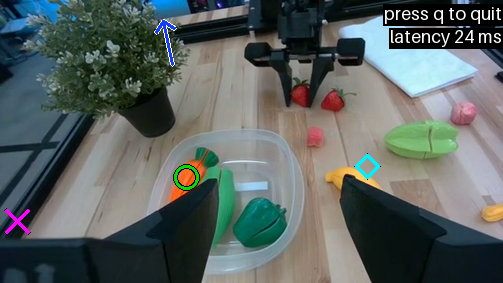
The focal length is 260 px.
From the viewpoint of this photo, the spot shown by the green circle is 12 inches away.
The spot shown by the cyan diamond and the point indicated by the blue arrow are 13 inches apart.
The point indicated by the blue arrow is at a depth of 14 inches.
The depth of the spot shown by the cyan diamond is 13 inches.
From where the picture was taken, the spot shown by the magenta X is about 14 inches away.
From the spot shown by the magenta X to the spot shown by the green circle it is 10 inches.
